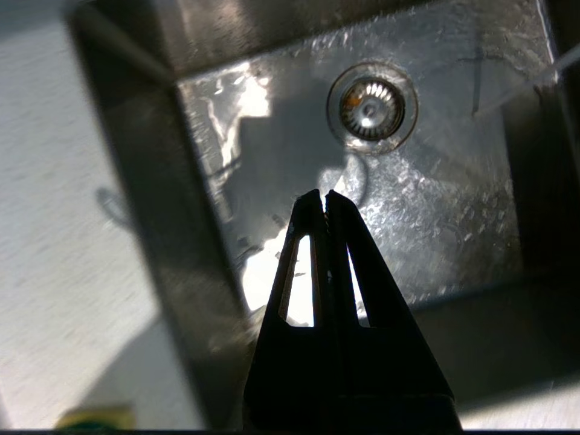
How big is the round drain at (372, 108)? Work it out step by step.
Physical span: about 11.9 cm
Edge pixels: (372, 63), (372, 153)
Apparent span = 153 - 63 = 90 px
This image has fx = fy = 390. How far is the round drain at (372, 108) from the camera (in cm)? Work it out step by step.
Distance from the camera = focal length * physical span / apparent span = 390 * 11.9 / 90 = 51.6 cm
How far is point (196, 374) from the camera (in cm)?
33.5
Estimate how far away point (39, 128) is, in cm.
30.5
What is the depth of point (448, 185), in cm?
53.4
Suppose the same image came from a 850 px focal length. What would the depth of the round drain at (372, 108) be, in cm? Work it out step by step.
Distance from the camera = focal length * physical span / apparent span = 850 * 11.9 / 90 = 112.4 cm
